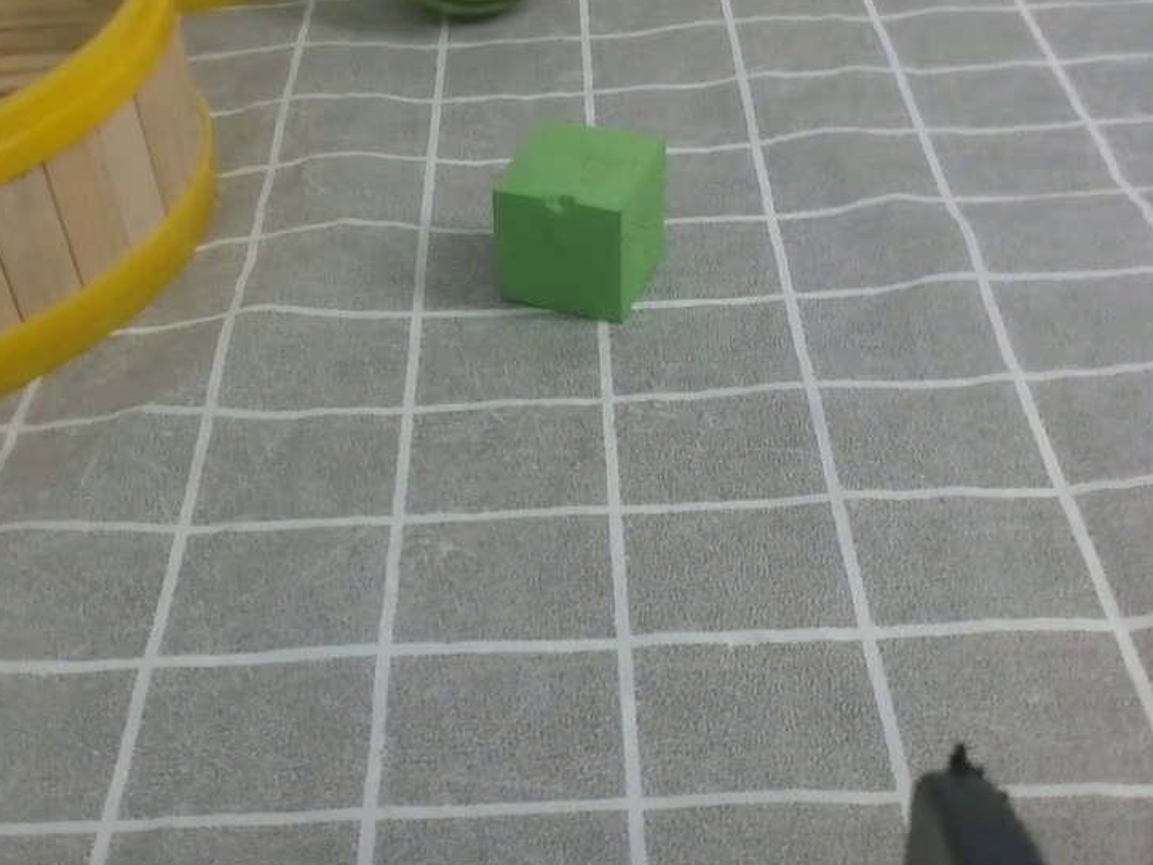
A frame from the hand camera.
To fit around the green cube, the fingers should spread 0.046 m.
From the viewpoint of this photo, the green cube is 0.355 m away.
